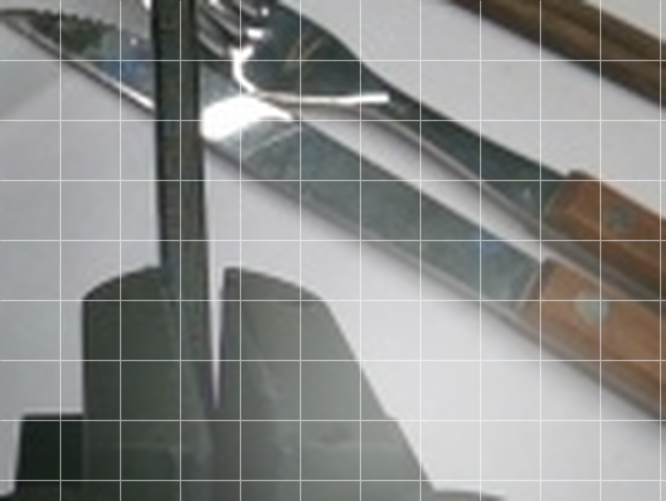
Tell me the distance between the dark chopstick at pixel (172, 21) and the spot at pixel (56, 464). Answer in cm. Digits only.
5.3
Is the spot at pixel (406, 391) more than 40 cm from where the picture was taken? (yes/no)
no
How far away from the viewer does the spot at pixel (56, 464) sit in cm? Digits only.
8.3
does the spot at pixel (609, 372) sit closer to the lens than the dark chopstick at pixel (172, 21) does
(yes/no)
no
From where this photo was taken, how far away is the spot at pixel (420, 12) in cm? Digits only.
22.8
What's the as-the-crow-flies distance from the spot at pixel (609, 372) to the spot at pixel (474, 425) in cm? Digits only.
2.5
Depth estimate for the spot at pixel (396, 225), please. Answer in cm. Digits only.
19.4
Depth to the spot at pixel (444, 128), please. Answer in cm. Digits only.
20.7
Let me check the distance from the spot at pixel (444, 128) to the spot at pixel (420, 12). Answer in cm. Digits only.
3.4
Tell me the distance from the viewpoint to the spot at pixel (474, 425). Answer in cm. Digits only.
18.4
